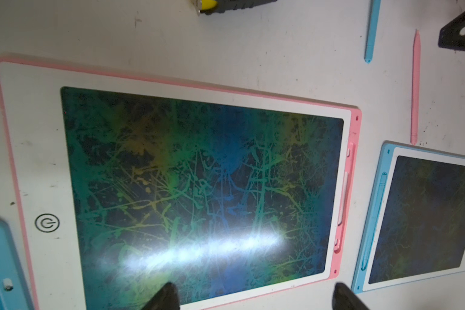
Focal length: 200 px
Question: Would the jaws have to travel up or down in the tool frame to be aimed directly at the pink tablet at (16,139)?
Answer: Up

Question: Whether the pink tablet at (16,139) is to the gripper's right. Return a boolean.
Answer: False

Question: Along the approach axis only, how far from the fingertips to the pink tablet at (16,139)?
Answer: 6 centimetres

